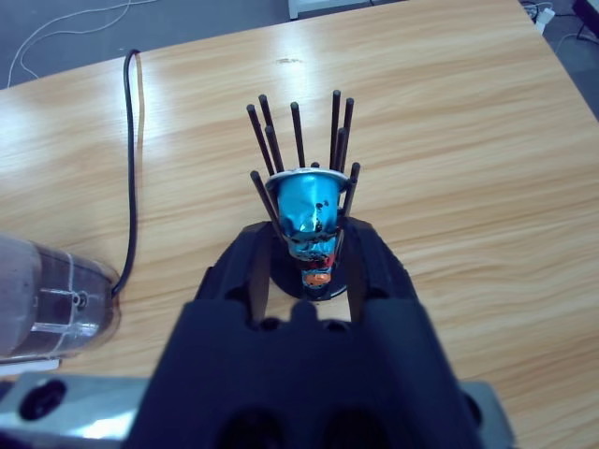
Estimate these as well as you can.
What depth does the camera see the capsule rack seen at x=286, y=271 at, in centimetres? 29.7
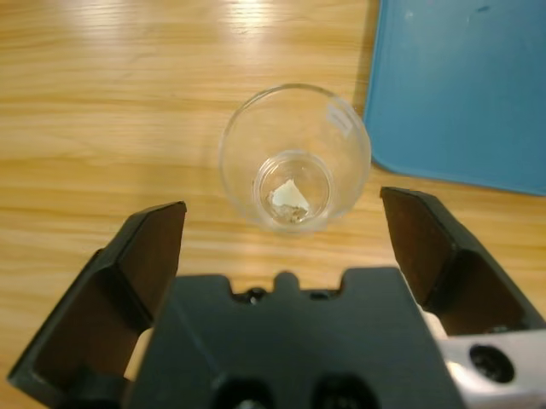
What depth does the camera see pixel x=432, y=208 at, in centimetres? 8.6
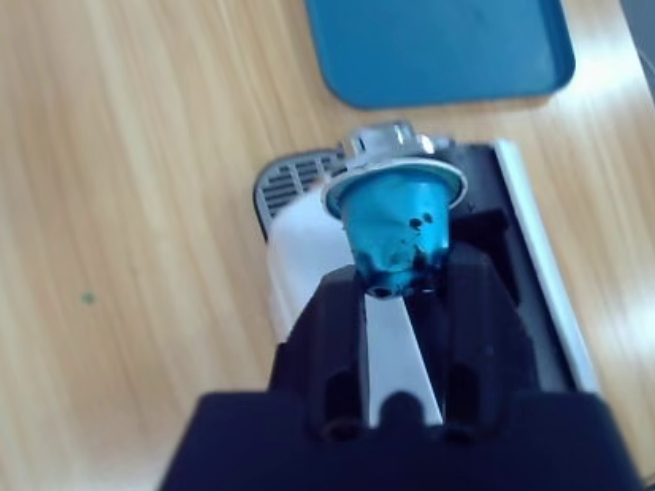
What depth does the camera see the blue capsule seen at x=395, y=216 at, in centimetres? 10.4
